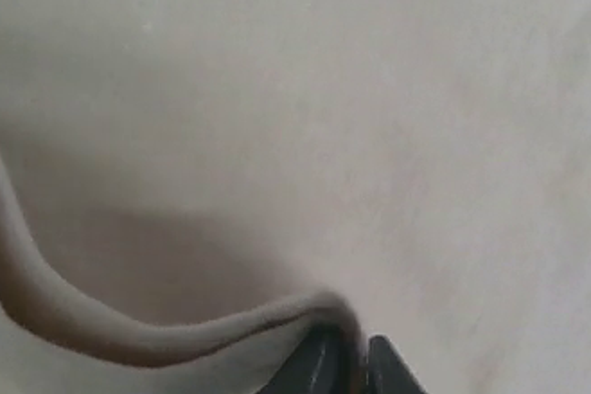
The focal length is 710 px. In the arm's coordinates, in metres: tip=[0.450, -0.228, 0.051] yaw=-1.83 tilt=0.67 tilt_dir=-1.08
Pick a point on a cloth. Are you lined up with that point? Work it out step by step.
Cloth: pixel (566, 103)
Going straight down, the gripper lands at: (291, 294)
Gap right in the image ≈ 0.088 m
Gap up in the image ≈ 0.037 m
Image right, in the arm's axes = (cos(yaw), sin(yaw)) = (cos(-1.83), sin(-1.83)) = (-0.256, -0.967)
Image up, in the arm's axes = (-sin(yaw), cos(yaw)) = (0.967, -0.256)
Move = gap right * image right + gap up * image up = 0.088 * (-0.256, -0.967) + 0.037 * (0.967, -0.256) = (0.013, -0.095) m
New position = tip + move = (0.450, -0.228) + (0.013, -0.095) = (0.463, -0.323) m
Distance to move = sqrt(0.013^2 + (-0.095)^2) = 0.096 m
Lined up (within 0.02 m)? 0.096 >= 0.02, so no
